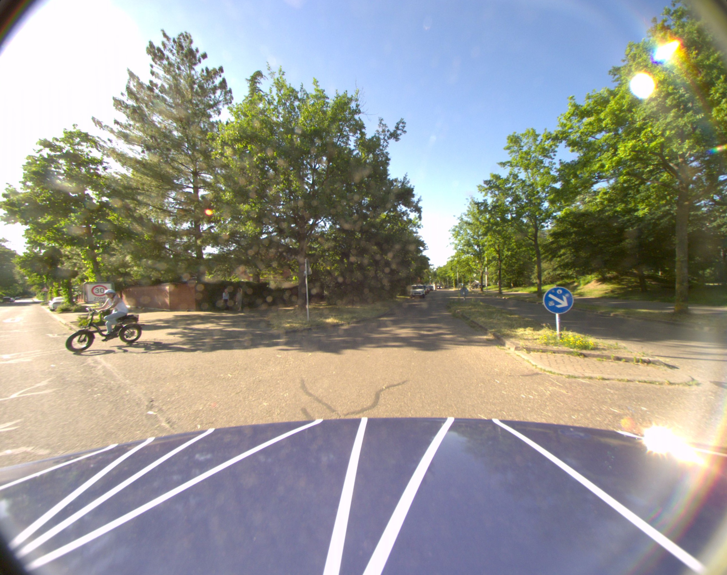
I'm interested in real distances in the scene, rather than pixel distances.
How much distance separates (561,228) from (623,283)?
7751 mm

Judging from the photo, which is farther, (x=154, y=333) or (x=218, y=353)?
(x=154, y=333)

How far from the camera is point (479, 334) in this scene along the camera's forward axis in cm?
791

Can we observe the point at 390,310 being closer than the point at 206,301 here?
Yes

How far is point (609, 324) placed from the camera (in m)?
9.50

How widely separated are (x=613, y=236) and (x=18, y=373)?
29.9 meters

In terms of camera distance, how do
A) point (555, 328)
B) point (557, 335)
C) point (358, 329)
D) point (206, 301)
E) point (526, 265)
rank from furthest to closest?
point (526, 265)
point (206, 301)
point (358, 329)
point (555, 328)
point (557, 335)

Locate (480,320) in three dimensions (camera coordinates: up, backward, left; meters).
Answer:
(-1.14, -9.67, -4.38)

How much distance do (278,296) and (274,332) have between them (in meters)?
14.8

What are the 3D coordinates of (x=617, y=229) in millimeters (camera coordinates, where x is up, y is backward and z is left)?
(5067, -21337, -21116)

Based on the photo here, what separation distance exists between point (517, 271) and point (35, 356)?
58805mm

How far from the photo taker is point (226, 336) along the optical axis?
31.4 ft

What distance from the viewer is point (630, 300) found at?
17.3m

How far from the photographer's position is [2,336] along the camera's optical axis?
10.9m

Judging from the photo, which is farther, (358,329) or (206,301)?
(206,301)

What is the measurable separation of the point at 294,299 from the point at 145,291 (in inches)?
491

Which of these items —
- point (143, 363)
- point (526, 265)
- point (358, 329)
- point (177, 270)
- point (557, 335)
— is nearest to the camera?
point (143, 363)

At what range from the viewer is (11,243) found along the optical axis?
76422 millimetres

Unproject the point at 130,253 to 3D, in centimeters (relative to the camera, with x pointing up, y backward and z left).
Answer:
(186, -1294, 1191)

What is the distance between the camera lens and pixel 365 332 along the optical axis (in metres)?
9.47

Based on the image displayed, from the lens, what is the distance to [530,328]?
8077 mm

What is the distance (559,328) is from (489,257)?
126 ft

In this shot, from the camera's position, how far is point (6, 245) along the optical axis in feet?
245
